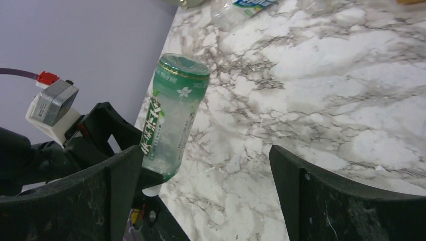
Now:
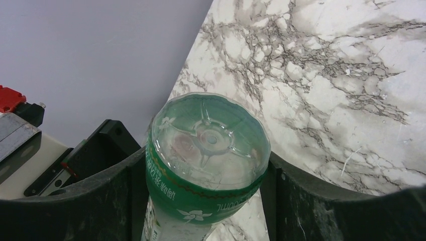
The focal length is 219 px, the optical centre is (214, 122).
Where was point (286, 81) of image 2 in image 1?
[221, 85]
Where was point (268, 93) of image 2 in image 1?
[210, 96]
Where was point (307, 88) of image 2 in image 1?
[234, 85]
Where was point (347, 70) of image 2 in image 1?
[253, 68]
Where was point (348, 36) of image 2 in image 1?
[250, 50]
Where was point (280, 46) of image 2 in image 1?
[214, 64]
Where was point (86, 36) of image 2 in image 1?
[59, 76]
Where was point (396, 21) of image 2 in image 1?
[270, 38]
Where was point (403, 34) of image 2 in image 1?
[274, 44]
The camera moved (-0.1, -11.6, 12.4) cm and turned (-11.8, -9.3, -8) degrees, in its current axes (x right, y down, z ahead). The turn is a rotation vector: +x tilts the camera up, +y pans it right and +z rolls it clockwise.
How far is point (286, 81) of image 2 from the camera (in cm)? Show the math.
Same point in image 1: (221, 85)
Lens distortion: small
Corrected for the turn = (221, 85) rotated by (11.8, 9.3, 8) degrees = (267, 39)
Parallax in y = 39 - 81 = -42 px
Pixels from centre = 39 - 122 = -83 px
Depth = (focal length · move down - pixels from centre · move ahead) / parallax = (219 · (-11.6) - (-83) · 12.4) / (-42) = (-2540.4 - (-1029.2)) / (-42) = -1511.2 / (-42) = 36.0 cm
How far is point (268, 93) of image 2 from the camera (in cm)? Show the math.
Same point in image 1: (210, 96)
Lens distortion: small
Corrected for the turn = (210, 96) rotated by (11.8, 9.3, 8) degrees = (254, 50)
Parallax in y = 50 - 93 = -43 px
Pixels from centre = 50 - 122 = -72 px
Depth = (focal length · move down - pixels from centre · move ahead) / parallax = (219 · (-11.6) - (-72) · 12.4) / (-43) = (-2540.4 - (-892.8)) / (-43) = -1647.6 / (-43) = 38.3 cm
